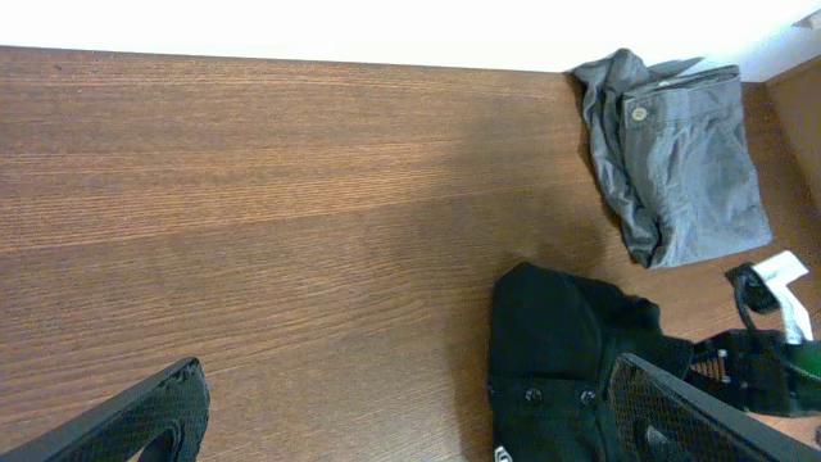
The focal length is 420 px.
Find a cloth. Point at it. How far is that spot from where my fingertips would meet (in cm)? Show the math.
Where the fingertips would meet: at (407, 379), depth: about 9.5 cm
Cloth: at (676, 179), depth: about 48.2 cm
Ahead = object depth - fingertip depth = 48.2 - 9.5 = 38.7 cm
Right of the fingertips: about 31.0 cm
Down from the fingertips: about -9.5 cm
Total distance = sqrt(ahead^2 + right^2 + down^2) = sqrt(38.7^2 + 31.0^2 + (-9.5)^2) = 50.5 cm
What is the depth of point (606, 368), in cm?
35.7
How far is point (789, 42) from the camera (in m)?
0.623
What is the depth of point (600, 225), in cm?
49.3
